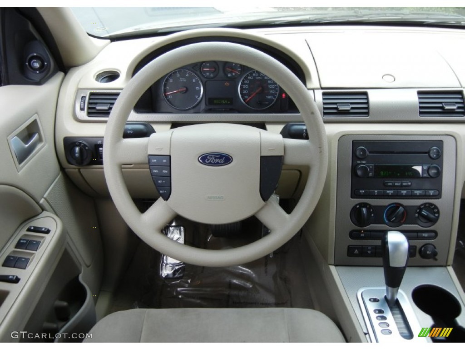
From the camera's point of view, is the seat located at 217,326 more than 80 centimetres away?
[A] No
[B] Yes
[B] Yes
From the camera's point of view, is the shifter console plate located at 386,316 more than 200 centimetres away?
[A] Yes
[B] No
[B] No
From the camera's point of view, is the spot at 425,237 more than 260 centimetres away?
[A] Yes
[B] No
[B] No
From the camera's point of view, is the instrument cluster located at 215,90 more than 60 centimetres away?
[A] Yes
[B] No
[A] Yes
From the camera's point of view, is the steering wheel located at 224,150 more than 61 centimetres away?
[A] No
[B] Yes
[B] Yes
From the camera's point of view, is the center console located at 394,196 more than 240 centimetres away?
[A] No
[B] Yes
[A] No
